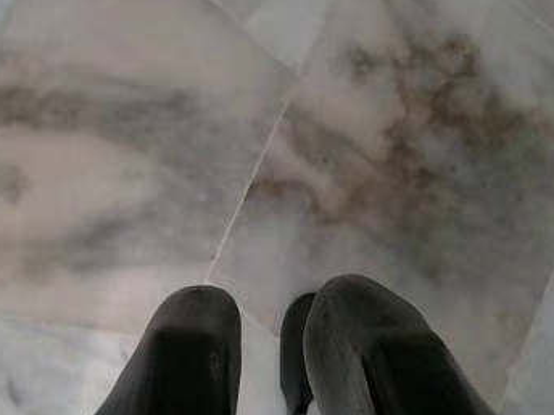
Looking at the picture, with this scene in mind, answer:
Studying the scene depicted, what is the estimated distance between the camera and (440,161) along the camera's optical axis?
699mm

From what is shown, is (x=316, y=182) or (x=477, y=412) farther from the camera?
(x=316, y=182)

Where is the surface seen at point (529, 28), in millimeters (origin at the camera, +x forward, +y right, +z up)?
(728, 264, 187)

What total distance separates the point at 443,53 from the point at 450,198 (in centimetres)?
15.4

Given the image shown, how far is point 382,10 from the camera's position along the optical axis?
28.40 inches

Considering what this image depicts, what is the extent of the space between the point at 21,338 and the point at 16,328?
0.037ft

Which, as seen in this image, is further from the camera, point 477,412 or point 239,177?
point 239,177

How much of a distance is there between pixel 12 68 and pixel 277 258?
1.141 ft

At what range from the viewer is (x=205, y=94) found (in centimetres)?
69.7

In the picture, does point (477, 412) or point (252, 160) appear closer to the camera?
point (477, 412)

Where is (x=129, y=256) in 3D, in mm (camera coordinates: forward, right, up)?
(669, -153, -51)

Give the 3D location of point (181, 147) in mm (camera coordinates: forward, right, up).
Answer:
(688, -101, 62)

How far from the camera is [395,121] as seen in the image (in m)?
0.703

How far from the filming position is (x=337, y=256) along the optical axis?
26.69 inches

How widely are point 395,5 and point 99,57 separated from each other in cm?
31.8

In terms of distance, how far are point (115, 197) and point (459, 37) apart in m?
0.399

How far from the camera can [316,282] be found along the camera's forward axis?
0.673m

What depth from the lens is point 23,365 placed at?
65.2 centimetres

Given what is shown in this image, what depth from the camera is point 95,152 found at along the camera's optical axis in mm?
684

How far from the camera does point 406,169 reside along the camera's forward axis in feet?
2.283

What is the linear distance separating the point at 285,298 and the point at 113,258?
0.601 ft
